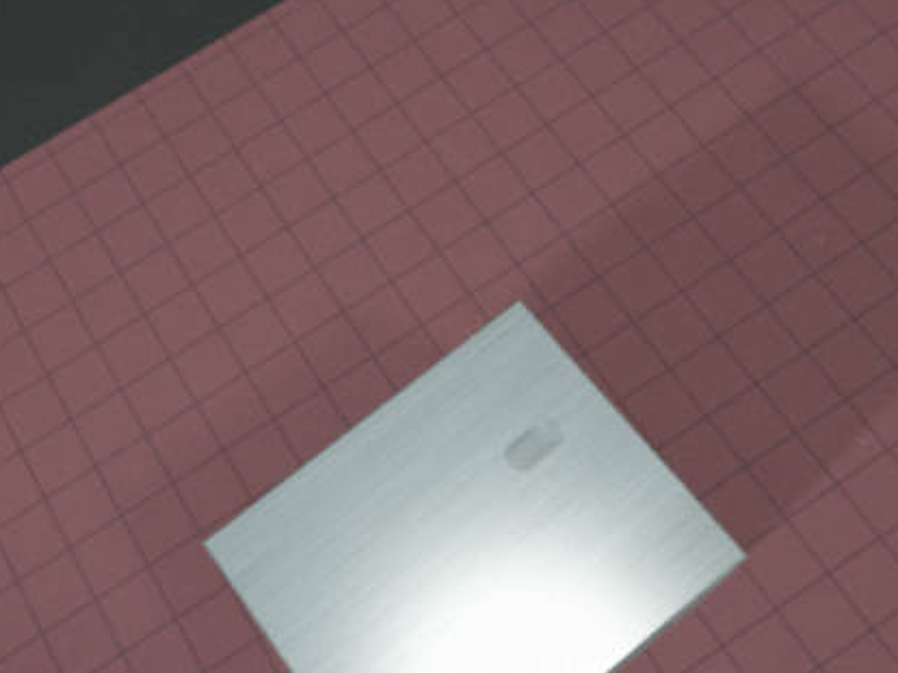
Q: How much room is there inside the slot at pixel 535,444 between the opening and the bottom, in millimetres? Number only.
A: 5
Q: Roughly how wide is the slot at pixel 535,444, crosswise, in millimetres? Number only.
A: 5
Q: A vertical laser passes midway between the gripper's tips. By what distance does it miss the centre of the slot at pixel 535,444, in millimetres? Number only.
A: 58
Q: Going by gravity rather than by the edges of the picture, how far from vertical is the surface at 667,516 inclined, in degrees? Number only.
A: 90
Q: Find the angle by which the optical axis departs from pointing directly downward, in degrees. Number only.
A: 20
